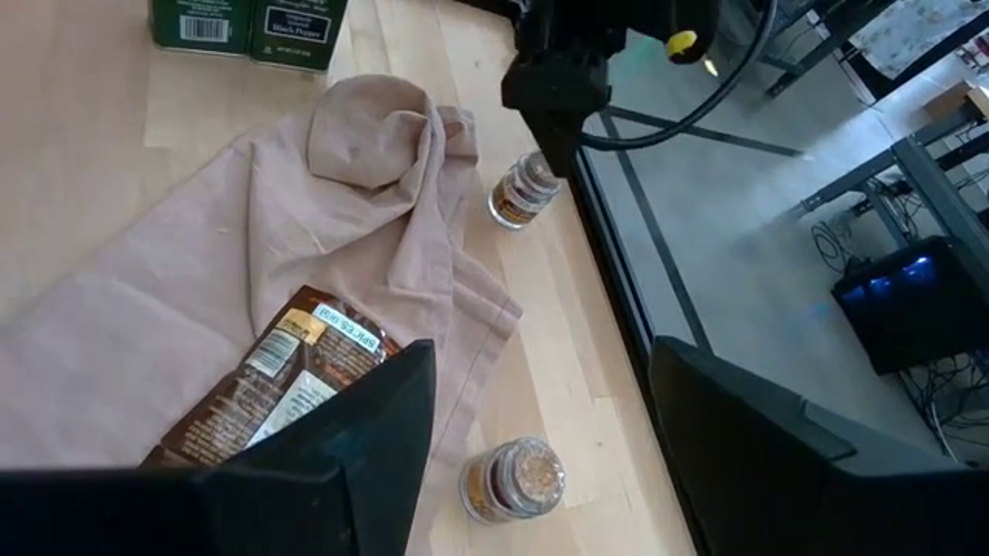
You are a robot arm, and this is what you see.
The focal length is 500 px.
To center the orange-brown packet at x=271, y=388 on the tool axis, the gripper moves 128 mm left and 92 mm down.
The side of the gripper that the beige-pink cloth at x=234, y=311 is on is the left.
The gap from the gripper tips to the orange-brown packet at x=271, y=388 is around 204 mm.
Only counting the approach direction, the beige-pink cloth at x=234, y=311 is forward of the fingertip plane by 161 mm.
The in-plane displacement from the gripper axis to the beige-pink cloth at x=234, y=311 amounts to 157 mm left and 61 mm down.
